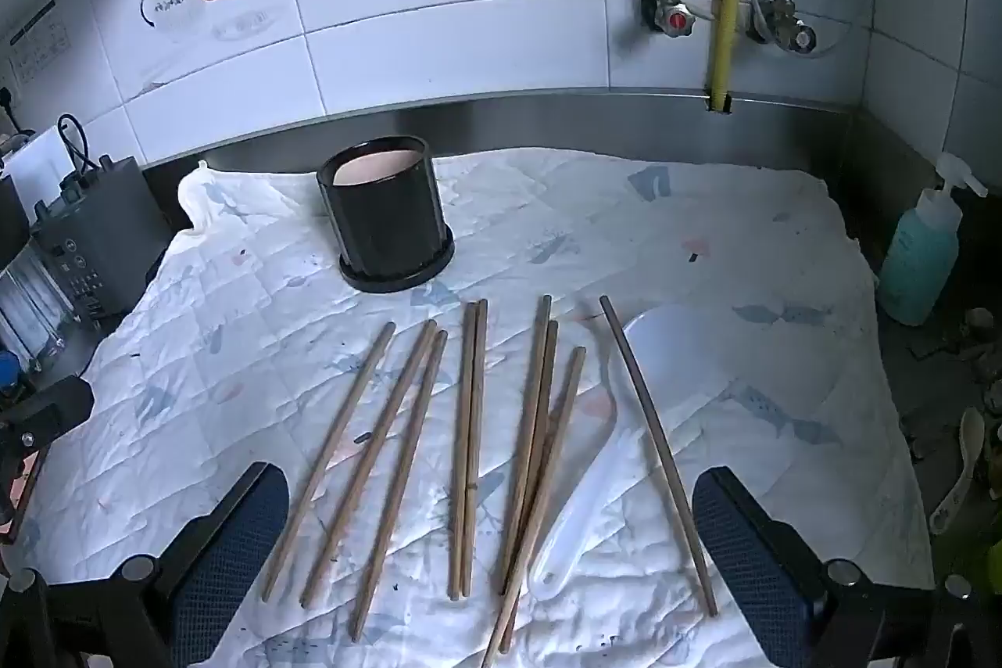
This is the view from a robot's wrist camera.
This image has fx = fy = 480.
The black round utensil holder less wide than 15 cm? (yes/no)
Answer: yes
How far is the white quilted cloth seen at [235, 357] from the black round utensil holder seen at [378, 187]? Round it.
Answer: about 20 cm
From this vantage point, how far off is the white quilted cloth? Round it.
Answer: about 39 cm
